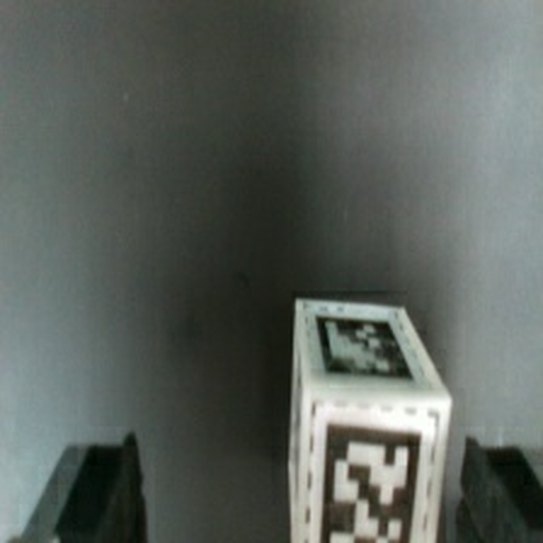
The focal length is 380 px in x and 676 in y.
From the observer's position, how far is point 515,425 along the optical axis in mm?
113

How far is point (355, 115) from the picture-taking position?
0.325ft

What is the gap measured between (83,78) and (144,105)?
0.050 feet

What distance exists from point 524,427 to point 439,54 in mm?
67

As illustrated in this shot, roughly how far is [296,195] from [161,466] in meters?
0.061

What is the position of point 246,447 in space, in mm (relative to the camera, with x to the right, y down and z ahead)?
(-9, 30, 114)

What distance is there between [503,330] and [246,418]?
0.244 ft

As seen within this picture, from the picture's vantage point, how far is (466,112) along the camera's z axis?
0.325 feet

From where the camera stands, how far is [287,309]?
0.107 m

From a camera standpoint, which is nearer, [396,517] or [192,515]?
[396,517]

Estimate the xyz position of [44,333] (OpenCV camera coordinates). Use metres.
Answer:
(-0.065, 0.010, 0.108)

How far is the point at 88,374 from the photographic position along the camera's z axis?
110mm

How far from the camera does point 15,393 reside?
0.111m

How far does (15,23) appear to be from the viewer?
95 mm

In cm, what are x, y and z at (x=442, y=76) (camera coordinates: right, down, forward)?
(4.2, -2.7, 9.8)

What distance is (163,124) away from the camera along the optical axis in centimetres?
9.9

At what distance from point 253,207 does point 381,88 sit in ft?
0.123

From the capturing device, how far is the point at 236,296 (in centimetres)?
10.6

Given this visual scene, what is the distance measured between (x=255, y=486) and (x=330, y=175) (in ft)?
0.186

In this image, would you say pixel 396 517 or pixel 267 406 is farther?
pixel 267 406

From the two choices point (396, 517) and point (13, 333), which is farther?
point (13, 333)
